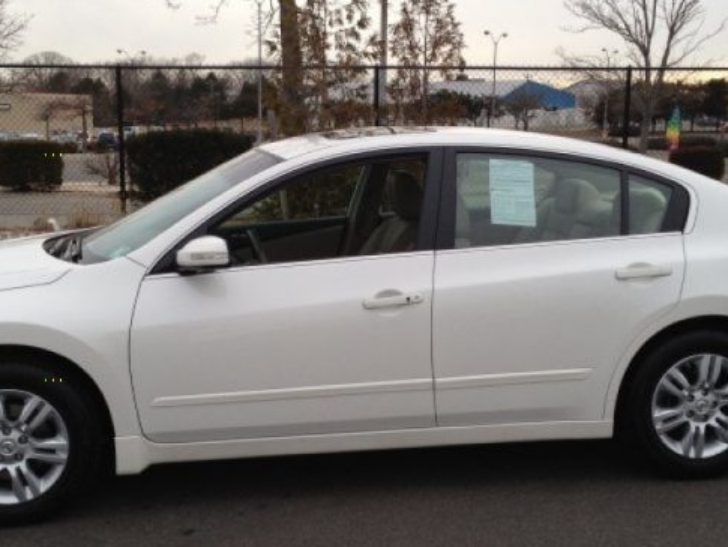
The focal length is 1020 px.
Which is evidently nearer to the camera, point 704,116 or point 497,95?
point 497,95

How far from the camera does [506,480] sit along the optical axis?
4795 millimetres

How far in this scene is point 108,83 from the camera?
20389 millimetres

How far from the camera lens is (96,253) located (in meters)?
4.57

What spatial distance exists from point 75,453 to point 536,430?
1.99m

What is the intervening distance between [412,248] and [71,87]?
19943 millimetres

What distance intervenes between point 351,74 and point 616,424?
706 cm

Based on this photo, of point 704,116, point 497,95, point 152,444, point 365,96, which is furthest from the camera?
point 704,116

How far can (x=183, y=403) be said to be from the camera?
422 centimetres

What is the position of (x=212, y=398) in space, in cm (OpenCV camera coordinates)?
(-63, 52, 423)

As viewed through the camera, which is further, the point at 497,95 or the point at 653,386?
the point at 497,95

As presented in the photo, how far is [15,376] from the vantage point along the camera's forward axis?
161 inches

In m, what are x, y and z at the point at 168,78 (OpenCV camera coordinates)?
(-3.26, -3.24, 17.14)

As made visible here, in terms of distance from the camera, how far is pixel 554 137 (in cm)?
498

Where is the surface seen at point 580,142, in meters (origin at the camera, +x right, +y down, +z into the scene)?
(1.02, -0.62, 4.85)

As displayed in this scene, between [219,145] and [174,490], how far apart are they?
11797mm

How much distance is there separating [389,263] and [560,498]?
1.30 metres

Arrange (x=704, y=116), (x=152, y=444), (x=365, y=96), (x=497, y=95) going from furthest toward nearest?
(x=704, y=116) → (x=497, y=95) → (x=365, y=96) → (x=152, y=444)

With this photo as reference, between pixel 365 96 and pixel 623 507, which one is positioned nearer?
pixel 623 507

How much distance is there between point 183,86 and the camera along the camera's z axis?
675 inches

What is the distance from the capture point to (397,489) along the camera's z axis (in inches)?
184

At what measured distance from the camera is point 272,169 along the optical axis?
14.8ft

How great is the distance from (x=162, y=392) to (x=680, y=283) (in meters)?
2.30
